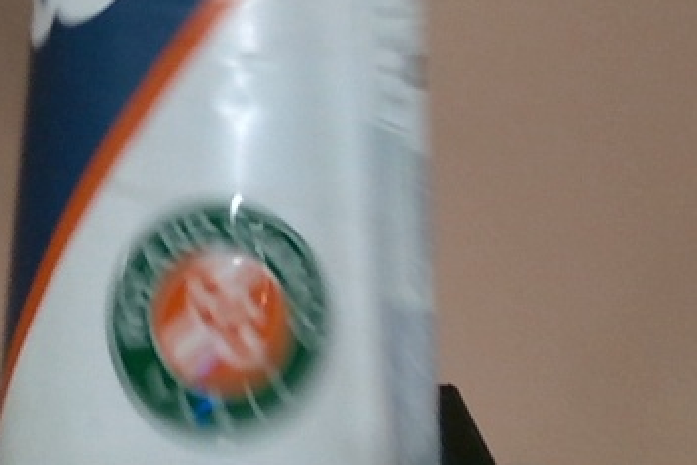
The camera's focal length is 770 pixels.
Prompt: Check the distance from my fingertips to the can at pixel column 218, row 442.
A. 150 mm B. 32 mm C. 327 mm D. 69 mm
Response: D

